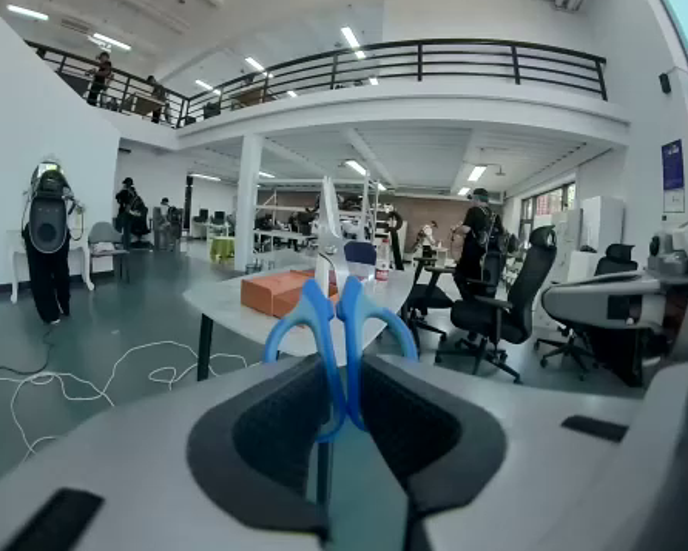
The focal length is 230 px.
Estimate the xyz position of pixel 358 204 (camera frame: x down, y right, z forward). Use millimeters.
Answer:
(-953, 201, 3027)

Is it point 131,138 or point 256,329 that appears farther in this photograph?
point 131,138

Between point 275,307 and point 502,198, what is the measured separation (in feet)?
21.61

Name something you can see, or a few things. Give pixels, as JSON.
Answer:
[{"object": "scissors", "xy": [337, 327]}]

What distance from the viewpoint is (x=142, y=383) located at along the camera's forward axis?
1.12 meters

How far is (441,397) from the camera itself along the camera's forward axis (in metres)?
0.07

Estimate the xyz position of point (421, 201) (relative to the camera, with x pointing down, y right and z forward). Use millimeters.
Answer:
(-1796, 1935, 5387)

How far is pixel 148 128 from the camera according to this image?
125.06 inches

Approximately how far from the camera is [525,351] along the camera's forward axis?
189.3cm

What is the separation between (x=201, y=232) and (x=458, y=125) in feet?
18.04

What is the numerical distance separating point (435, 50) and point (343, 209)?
100.94 inches

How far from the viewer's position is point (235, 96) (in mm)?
3382

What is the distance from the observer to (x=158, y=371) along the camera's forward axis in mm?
1267

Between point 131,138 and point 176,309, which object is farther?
point 131,138

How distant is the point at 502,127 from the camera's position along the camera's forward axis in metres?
2.13

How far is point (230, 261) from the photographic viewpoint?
4.34 metres

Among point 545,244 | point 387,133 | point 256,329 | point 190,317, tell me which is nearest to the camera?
point 256,329

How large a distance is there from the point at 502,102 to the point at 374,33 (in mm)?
2135
